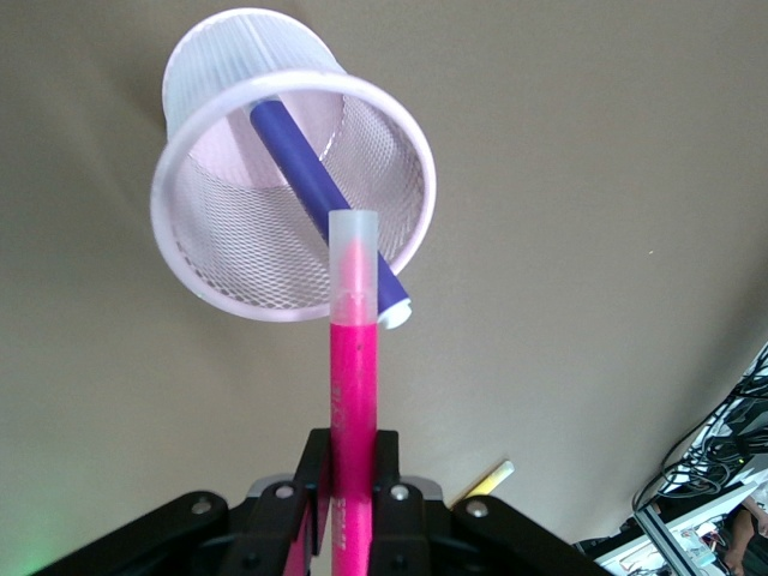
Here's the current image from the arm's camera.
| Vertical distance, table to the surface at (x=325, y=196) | 81 mm. |
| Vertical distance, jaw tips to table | 145 mm. |
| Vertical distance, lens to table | 224 mm. |
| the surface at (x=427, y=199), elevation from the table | 98 mm. |
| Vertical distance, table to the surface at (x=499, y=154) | 0 mm. |
